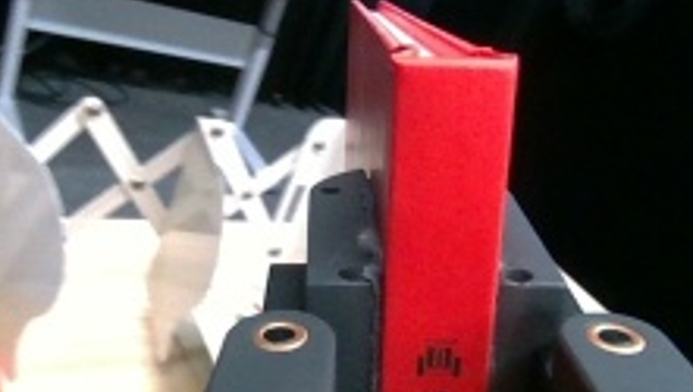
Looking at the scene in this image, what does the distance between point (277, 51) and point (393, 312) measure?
2687 millimetres

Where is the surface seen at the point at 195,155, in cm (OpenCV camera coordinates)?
(-9.0, -2.4, 40.6)

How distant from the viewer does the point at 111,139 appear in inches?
15.51

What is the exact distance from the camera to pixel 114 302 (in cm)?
48.0

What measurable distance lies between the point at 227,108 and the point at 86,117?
7.157ft

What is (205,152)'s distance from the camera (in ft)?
1.308

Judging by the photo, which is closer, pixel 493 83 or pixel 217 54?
pixel 493 83

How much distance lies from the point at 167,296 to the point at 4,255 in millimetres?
128

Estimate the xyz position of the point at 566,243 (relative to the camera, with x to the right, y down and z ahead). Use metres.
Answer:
(0.561, 0.120, 1.744)

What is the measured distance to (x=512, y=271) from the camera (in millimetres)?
82

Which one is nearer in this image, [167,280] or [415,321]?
[415,321]

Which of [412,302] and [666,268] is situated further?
[666,268]

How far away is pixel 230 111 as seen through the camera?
2.338 meters

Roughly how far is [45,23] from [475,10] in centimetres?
117.2

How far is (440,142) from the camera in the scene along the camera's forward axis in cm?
6.9

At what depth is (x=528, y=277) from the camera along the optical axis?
0.266 ft

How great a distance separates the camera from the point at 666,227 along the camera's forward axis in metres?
1.522
